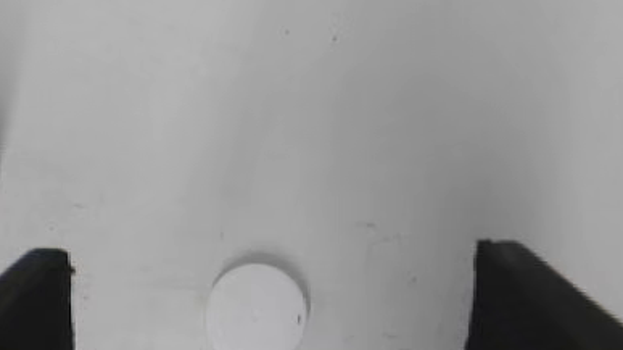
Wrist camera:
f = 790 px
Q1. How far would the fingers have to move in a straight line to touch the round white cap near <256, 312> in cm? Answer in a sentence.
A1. Right now, the round white cap near <256, 312> is 19.0 cm from the gripper tips.

